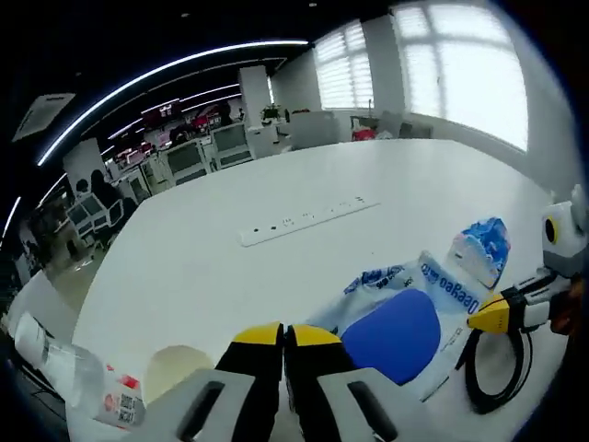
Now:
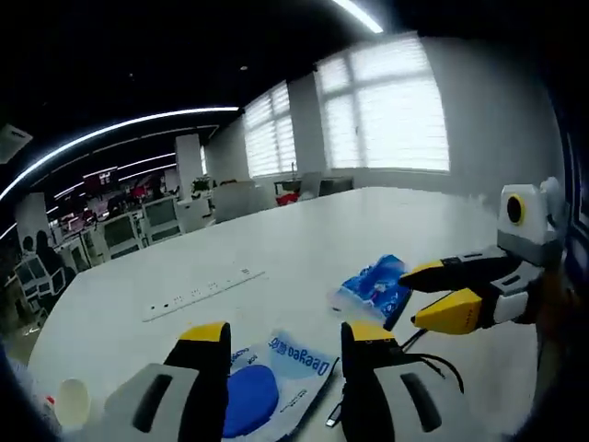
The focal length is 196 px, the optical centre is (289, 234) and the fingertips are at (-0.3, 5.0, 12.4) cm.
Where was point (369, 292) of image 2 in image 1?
[487, 247]
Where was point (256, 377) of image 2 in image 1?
[415, 304]
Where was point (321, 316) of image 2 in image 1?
[445, 258]
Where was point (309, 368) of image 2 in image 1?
[461, 305]
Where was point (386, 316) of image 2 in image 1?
[499, 274]
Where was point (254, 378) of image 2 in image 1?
[413, 306]
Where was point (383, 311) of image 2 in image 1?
[496, 268]
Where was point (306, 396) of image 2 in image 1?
[463, 332]
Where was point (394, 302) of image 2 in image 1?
[502, 263]
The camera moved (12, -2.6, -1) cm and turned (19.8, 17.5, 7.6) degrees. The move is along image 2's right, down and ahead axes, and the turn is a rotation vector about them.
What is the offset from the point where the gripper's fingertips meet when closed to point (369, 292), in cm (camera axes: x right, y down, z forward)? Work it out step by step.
In image 1: (487, 247)
Lens distortion: too large to triangulate
Depth ~ 24.9 cm
Right of the camera ~ 11.1 cm
Down from the camera ~ 8.1 cm
From the fingertips = (right, down, depth) - fingertips = (11.1, 8.1, 24.9) - (-0.3, 5.0, 12.4) = (11.4, 3.1, 12.5) cm
Is that point where the fingertips would close? no
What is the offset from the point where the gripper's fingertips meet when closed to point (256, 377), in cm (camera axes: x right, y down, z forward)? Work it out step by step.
In image 1: (415, 304)
Lens distortion: too large to triangulate
Depth ~ 16.8 cm
Right of the camera ~ -3.6 cm
Down from the camera ~ 15.5 cm
From the fingertips = (right, down, depth) - fingertips = (-3.6, 15.5, 16.8) - (-0.3, 5.0, 12.4) = (-3.3, 10.5, 4.4) cm
Is that point where the fingertips would close? no
